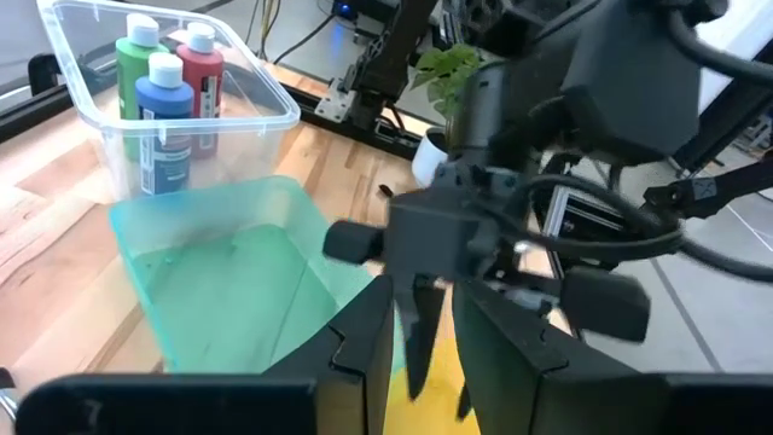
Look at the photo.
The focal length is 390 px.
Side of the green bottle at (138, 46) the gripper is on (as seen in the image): right
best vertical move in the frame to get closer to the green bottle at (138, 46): up
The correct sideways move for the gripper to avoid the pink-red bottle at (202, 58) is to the right.
